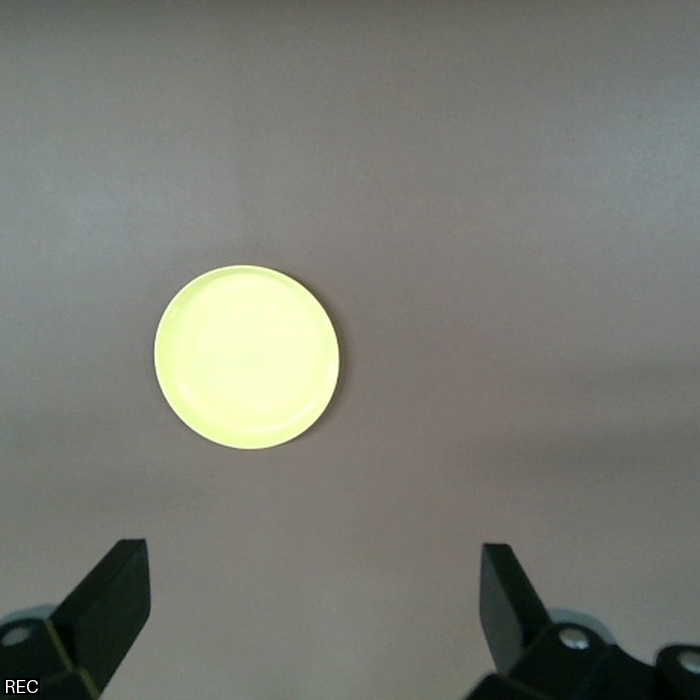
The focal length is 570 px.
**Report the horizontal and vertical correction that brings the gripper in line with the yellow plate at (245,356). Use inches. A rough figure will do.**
Left 4 in / up 0 in.

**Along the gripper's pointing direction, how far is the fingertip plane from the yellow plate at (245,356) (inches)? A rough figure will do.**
16 in.

